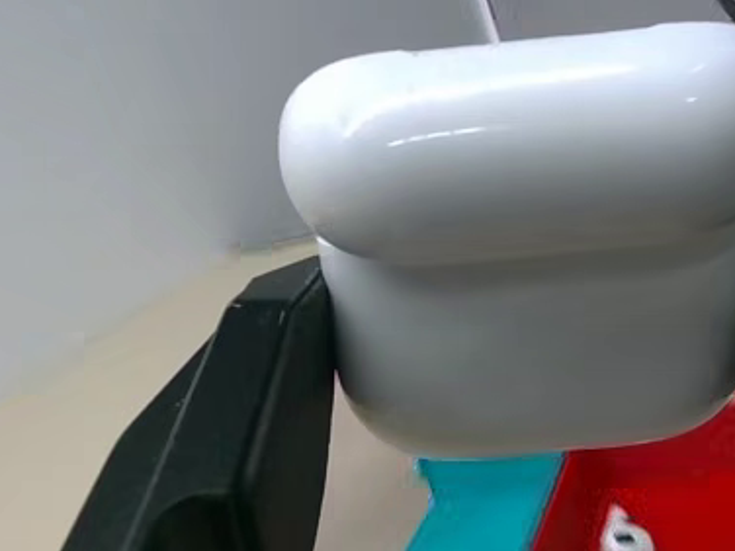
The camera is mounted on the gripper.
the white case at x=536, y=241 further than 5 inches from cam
no

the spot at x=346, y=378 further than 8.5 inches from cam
no

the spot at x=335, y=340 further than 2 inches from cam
yes

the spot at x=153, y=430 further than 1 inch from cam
yes

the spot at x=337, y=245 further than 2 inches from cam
yes

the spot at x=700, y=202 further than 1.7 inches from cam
yes

